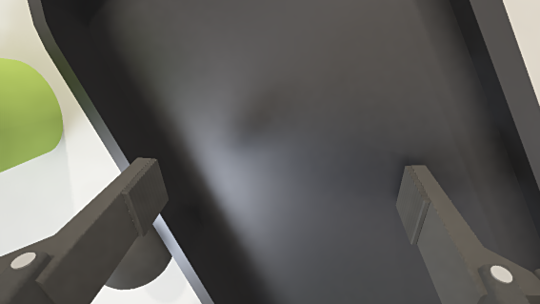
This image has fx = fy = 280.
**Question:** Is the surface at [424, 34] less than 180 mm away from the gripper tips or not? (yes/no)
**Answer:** yes

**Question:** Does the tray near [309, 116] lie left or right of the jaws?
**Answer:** right

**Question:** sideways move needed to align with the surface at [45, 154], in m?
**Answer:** left 0.157 m

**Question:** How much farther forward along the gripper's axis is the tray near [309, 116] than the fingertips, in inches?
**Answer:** approximately 0.8 in

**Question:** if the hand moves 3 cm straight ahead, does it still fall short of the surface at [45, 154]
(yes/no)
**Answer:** yes

